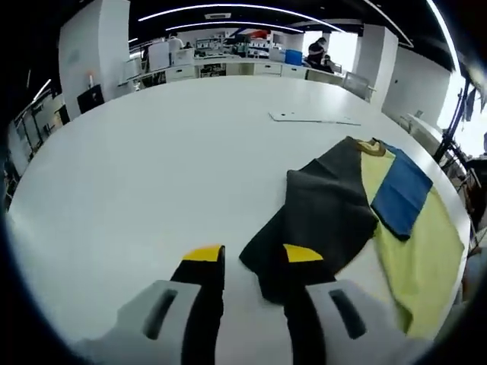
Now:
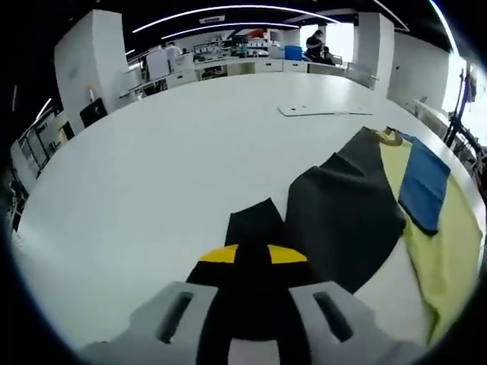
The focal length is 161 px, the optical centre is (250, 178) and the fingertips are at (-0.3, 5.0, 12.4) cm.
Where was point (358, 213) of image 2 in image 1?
[329, 213]
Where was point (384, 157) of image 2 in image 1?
[364, 166]
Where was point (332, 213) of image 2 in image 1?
[304, 211]
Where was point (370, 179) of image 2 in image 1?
[345, 185]
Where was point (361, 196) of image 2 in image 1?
[334, 199]
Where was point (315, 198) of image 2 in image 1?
[290, 198]
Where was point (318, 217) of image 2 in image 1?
[291, 214]
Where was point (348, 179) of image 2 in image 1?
[324, 183]
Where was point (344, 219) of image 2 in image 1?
[315, 217]
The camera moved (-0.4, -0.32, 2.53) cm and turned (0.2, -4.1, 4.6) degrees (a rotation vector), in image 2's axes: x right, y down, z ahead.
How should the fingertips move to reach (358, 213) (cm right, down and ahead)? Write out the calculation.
Match in image 1: (329, 213)
Lens distortion: too large to triangulate
Estimated depth ≈ 13.5 cm
Right of the camera ≈ 10.9 cm
Down from the camera ≈ 3.5 cm
Offset = (right, down, depth) - fingertips = (10.9, 3.5, 13.5) - (-0.3, 5.0, 12.4) = (11.2, -1.5, 1.1) cm
If I closed now, would that point be between the fingertips? no
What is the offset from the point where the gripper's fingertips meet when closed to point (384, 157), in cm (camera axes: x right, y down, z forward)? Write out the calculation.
Match in image 1: (364, 166)
Lens distortion: too large to triangulate
Estimated depth ≈ 19.7 cm
Right of the camera ≈ 22.2 cm
Down from the camera ≈ -3.5 cm
Offset = (right, down, depth) - fingertips = (22.2, -3.5, 19.7) - (-0.3, 5.0, 12.4) = (22.5, -8.5, 7.3) cm
If I closed now, would that point be between the fingertips? no
